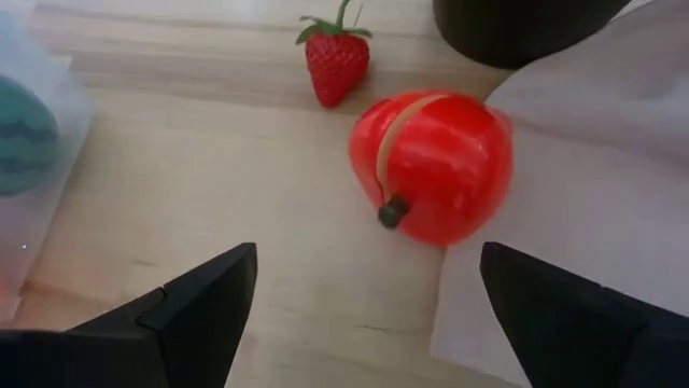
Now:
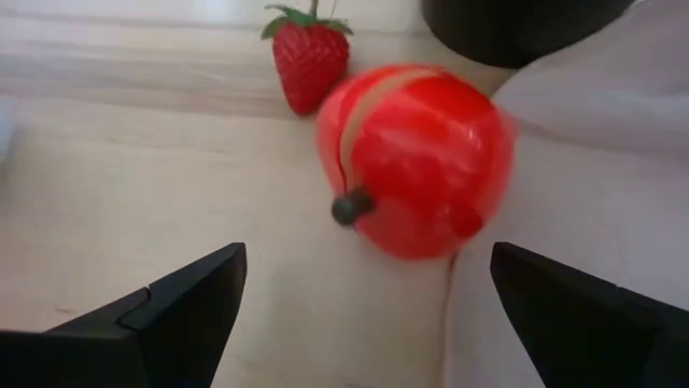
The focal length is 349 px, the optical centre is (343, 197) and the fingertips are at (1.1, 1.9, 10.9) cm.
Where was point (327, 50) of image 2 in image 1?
[352, 54]
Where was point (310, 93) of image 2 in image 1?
[336, 90]
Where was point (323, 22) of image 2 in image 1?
[348, 31]
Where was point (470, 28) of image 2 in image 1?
[475, 36]
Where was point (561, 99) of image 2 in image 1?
[551, 99]
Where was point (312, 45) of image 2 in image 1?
[339, 51]
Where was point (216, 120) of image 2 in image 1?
[257, 111]
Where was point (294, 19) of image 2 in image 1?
[324, 29]
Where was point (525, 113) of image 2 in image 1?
[521, 112]
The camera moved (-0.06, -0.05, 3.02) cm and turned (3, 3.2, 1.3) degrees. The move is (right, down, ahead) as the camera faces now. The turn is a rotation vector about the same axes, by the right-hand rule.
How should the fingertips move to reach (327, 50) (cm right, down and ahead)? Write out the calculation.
In image 1: (352, 54)
Lens distortion: small
Corrected for the turn = (352, 54) rotated by (-3, -3.2, -1.3) degrees = (330, 75)
Parallax in y = 75 - 50 = 25 px
Pixels from centre = 75 - 197 = -122 px
Depth = (focal length * move down - pixels from centre * move ahead) / parallax = (349 * (-0.05) - (-122) * 3.02) / 25 = (-17.45 - (-368.44)) / 25 = 350.99 / 25 = 14.0 cm
Right of the camera = (x - centre x) * depth / focal length = (327 - 343) * 14.0 / 349 = -0.6 cm
Down from the camera = (y - centre y) * depth / focal length = (50 - 197) * 14.0 / 349 = -5.9 cm
Offset = (right, down, depth) - fingertips = (-0.6, -5.9, 14.0) - (1.1, 1.9, 10.9) = (-1.7, -7.8, 3.1) cm
Is that point where the fingertips would close? no
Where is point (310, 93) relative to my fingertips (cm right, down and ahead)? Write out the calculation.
In image 1: (336, 90)
Lens distortion: small
Corrected for the turn = (336, 90) rotated by (-3, -3.2, -1.3) degrees = (315, 110)
Parallax in y = 110 - 93 = 17 px
Pixels from centre = 110 - 197 = -87 px
Depth = (focal length * move down - pixels from centre * move ahead) / parallax = (349 * (-0.05) - (-87) * 3.02) / 17 = (-17.45 - (-262.74)) / 17 = 245.29 / 17 = 14.4 cm
Right of the camera = (x - centre x) * depth / focal length = (310 - 343) * 14.4 / 349 = -1.4 cm
Down from the camera = (y - centre y) * depth / focal length = (93 - 197) * 14.4 / 349 = -4.3 cm
Offset = (right, down, depth) - fingertips = (-1.4, -4.3, 14.4) - (1.1, 1.9, 10.9) = (-2.5, -6.2, 3.5) cm
Is that point where the fingertips would close? no
